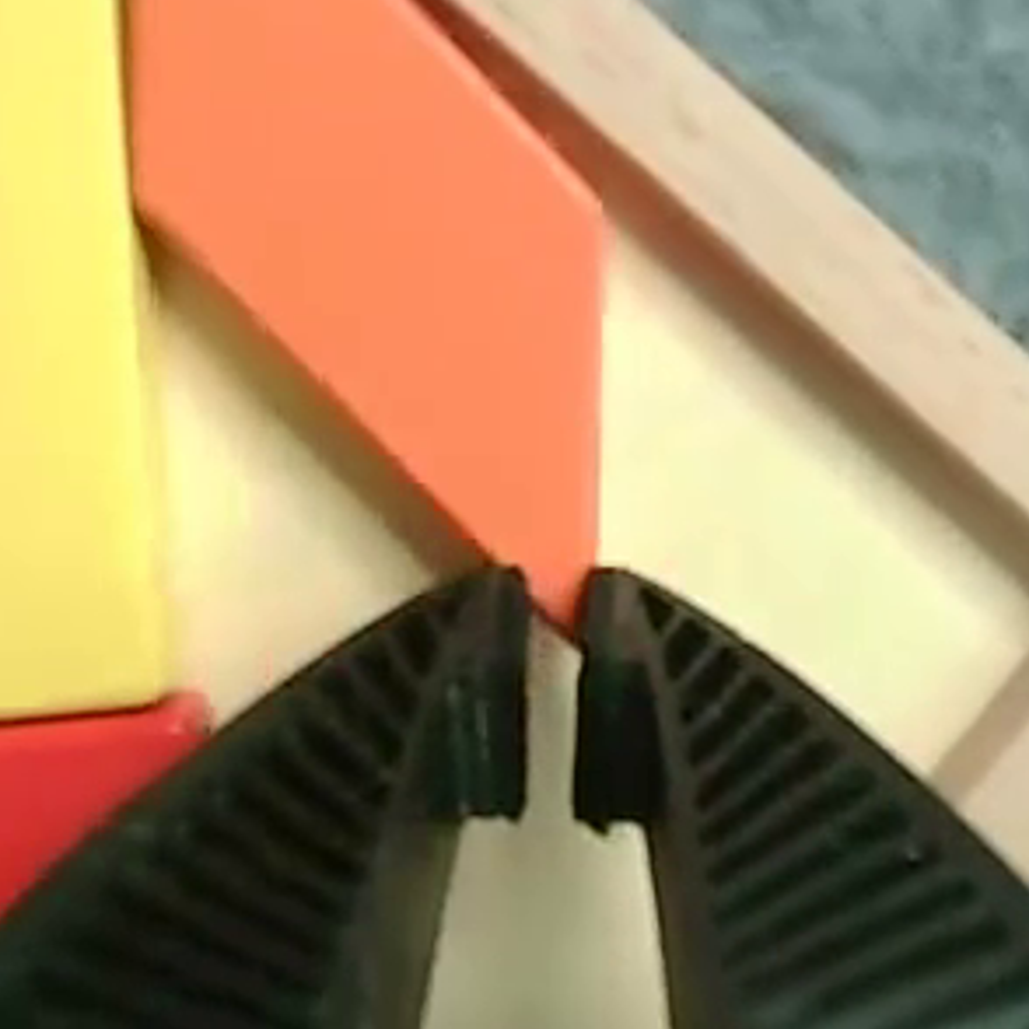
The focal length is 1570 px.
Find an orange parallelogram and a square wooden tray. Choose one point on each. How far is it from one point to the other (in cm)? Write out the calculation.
Orange parallelogram: at (355, 159), depth: about 11.8 cm
Square wooden tray: at (834, 253), depth: about 12.5 cm
Offset in the image plane: about 3.7 cm
Depth offset = 12.5 - 11.8 = 0.7 cm
Straight-line distance = sqrt(offset in the image plane^2 + depth offset^2) = sqrt(3.7^2 + 0.7^2) = 3.8 cm
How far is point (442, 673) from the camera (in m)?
0.11
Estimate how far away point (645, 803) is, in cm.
10.7
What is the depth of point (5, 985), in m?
0.08
